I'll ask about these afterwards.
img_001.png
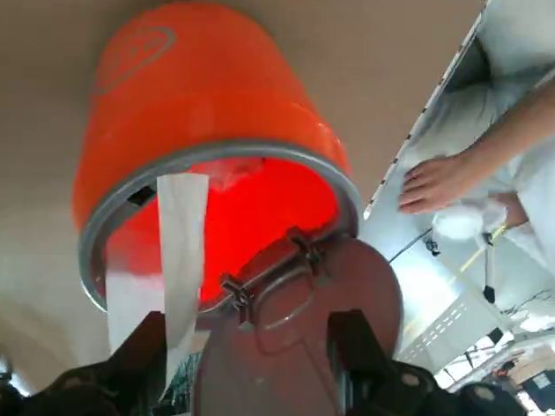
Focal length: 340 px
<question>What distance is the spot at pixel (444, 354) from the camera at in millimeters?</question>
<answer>2204 millimeters</answer>
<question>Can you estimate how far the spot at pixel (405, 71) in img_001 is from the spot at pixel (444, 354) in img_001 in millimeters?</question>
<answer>2339 millimeters</answer>
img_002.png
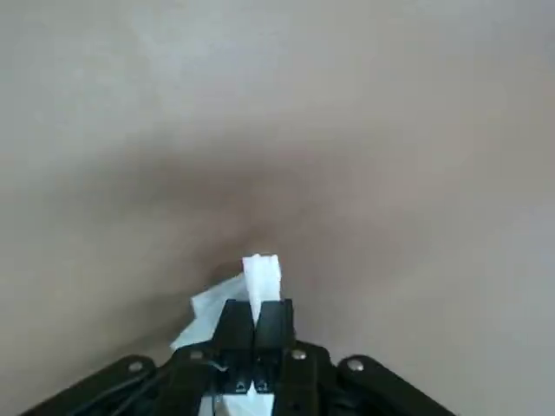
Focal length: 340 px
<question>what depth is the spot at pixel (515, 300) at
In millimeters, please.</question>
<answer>219 millimeters</answer>
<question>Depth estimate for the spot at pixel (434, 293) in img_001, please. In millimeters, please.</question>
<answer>2683 millimeters</answer>
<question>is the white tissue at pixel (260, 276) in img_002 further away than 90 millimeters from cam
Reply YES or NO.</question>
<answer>YES</answer>
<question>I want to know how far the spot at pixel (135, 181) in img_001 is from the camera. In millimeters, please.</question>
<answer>149 millimeters</answer>
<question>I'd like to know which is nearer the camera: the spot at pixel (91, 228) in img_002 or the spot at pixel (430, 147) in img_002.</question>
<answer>the spot at pixel (91, 228) in img_002</answer>
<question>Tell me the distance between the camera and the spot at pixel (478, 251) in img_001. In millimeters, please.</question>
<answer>2408 millimeters</answer>
